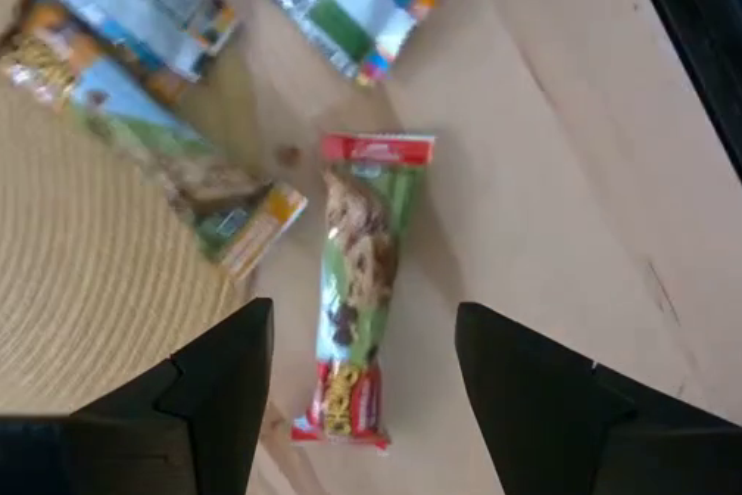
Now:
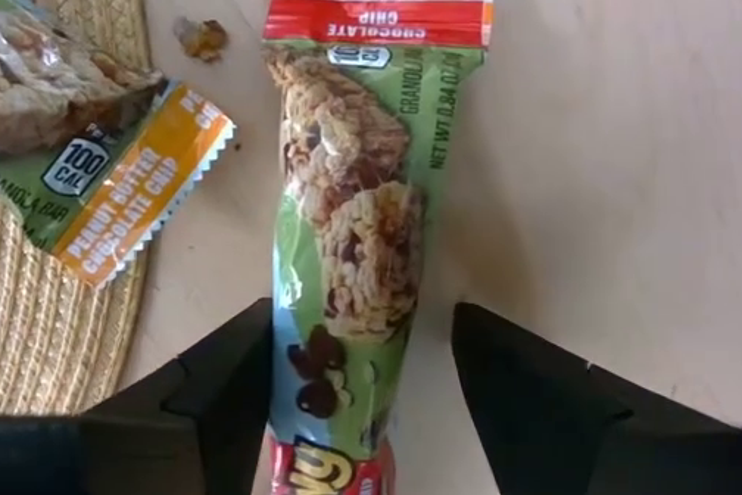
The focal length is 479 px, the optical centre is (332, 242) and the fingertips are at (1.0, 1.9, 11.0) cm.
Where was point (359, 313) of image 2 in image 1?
[364, 295]
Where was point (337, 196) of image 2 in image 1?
[356, 237]
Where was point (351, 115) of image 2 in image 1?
[362, 200]
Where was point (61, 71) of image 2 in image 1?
[228, 180]
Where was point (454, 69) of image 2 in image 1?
[412, 177]
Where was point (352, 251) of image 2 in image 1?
[361, 264]
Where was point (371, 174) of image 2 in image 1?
[371, 228]
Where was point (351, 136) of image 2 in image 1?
[362, 210]
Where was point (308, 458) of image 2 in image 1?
[337, 367]
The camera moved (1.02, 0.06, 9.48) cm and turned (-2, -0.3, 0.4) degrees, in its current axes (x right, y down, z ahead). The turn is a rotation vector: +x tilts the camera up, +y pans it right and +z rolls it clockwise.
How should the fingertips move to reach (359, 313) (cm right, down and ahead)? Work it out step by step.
Match in image 1: (364, 295)
Lens distortion: small
With the camera's turn undone = (364, 295) rotated by (2, 0.3, -0.4) degrees = (367, 278)
Parallax in y = 278 − 313 = -35 px
Pixels from centre = 278 − 242 = 36 px
Depth = (focal length × move down − pixels from centre × move ahead) / parallax = (479 × 0.06 − 36 × 9.48) / (-35) = (28.74 − 341.28) / (-35) = -312.54 / (-35) = 8.9 cm
Right of the camera = (x − centre x) × depth / focal length = (359 − 332) × 8.9 / 479 = 0.5 cm
Down from the camera = (y − centre y) × depth / focal length = (313 − 242) × 8.9 / 479 = 1.3 cm
From the fingertips = (right, down, depth) − fingertips = (0.5, 1.3, 8.9) − (1.0, 1.9, 11.0) = (-0.5, -0.6, -2.1) cm
Would the fingertips close on that exact spot? maybe
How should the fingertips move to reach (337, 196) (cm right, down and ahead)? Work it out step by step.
Match in image 1: (356, 237)
Lens distortion: small
With the camera's turn undone = (356, 237) rotated by (2, 0.3, -0.4) degrees = (358, 220)
Parallax in y = 220 − 196 = 24 px
Pixels from centre = 220 − 242 = -22 px
Depth = (focal length × move down − pixels from centre × move ahead) / parallax = (479 × 0.06 − (-22) × 9.48) / 24 = (28.74 − (-208.56)) / 24 = 237.3 / 24 = 9.9 cm
Right of the camera = (x − centre x) × depth / focal length = (337 − 332) × 9.9 / 479 = 0.1 cm
Down from the camera = (y − centre y) × depth / focal length = (196 − 242) × 9.9 / 479 = -1.0 cm
From the fingertips = (right, down, depth) − fingertips = (0.1, -1.0, 9.9) − (1.0, 1.9, 11.0) = (-0.9, -2.9, -1.1) cm
Would the fingertips close on that exact spot? no
